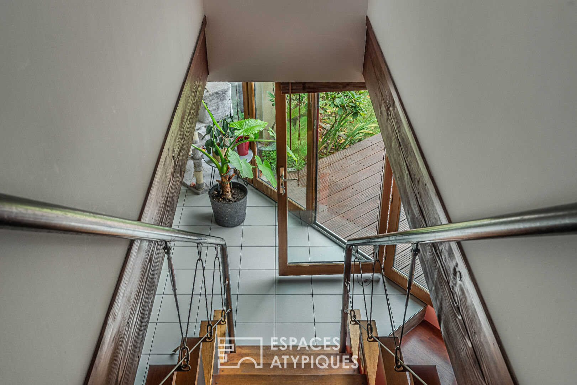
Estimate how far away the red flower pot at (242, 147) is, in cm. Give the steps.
Endpoints: (242, 136), (242, 156)
Actual span ≈ 21.7 cm
Apparent span = 156 - 136 = 20 px
Focal length ≈ 430 px
Distance = focal length * actual span / apparent span = 430 * 21.7 / 20 = 466.6 cm
